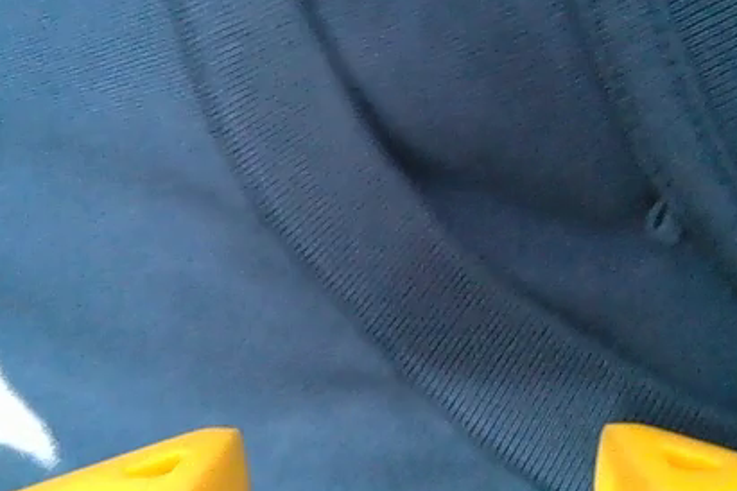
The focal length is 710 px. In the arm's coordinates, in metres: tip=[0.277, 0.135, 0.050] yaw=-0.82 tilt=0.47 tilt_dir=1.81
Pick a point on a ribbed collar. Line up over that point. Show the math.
Ribbed collar: at (434, 303)
Spot straight below the gripper: (449, 420)
Error right in the picture: about -0.003 m
Error up in the picture: about 0.017 m
Picture right, in the arm's axes = (cos(yaw), sin(yaw)) = (cos(-0.82), sin(-0.82)) = (0.682, -0.731)
Picture up, in the arm's axes = (-sin(yaw), cos(yaw)) = (0.731, 0.682)
Move = error right * picture right + error up * picture up = -0.003 * (0.682, -0.731) + 0.017 * (0.731, 0.682) = (0.010, 0.014) m
Target = tip + move = (0.277, 0.135) + (0.010, 0.014) = (0.287, 0.149) m
Distance to move = sqrt(0.010^2 + 0.014^2) = 0.017 m
Lined up to begin with (within 0.02 m)? 0.017 < 0.02, so yes
